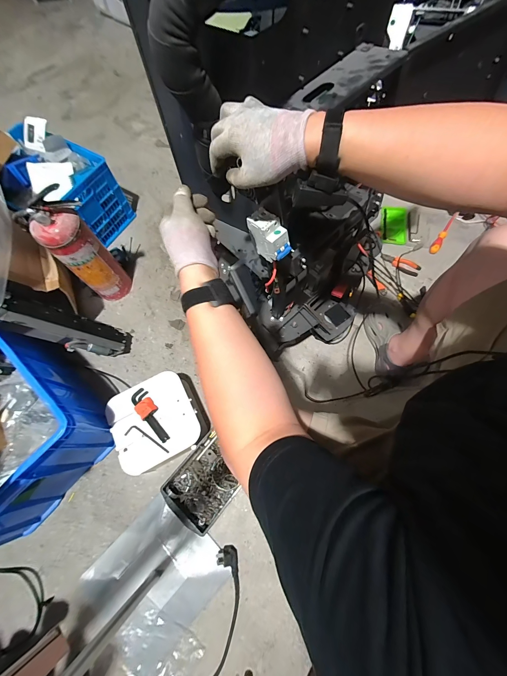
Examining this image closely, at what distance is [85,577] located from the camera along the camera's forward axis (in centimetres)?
76.3

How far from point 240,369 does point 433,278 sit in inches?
41.11

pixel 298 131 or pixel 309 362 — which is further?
pixel 309 362

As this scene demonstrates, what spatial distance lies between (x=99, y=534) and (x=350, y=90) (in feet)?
3.88

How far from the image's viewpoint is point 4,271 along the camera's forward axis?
0.70 meters

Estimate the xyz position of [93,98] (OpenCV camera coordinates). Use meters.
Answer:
(-0.907, -1.360, 1.518)

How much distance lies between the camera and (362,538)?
0.16m

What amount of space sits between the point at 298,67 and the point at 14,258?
0.84 meters

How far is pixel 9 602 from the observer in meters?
0.76

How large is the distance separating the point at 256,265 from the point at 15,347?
704 millimetres

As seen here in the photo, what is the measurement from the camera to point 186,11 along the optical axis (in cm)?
28.8

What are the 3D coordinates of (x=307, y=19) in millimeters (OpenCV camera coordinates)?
(73, -429, 358)

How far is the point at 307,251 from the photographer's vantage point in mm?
569

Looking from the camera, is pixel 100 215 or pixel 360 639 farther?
pixel 100 215

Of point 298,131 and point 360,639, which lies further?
point 298,131

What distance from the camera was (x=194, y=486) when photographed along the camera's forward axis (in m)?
0.79

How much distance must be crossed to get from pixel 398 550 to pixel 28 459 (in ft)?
2.43

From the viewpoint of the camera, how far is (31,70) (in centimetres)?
160.9

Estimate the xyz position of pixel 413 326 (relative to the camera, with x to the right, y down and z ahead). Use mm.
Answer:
(433, -31, 722)

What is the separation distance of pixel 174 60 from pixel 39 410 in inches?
31.06

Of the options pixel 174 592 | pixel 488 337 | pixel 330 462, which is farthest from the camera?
pixel 174 592

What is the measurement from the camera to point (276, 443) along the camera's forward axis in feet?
0.92

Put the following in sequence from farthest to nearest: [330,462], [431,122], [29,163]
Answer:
[29,163] → [431,122] → [330,462]
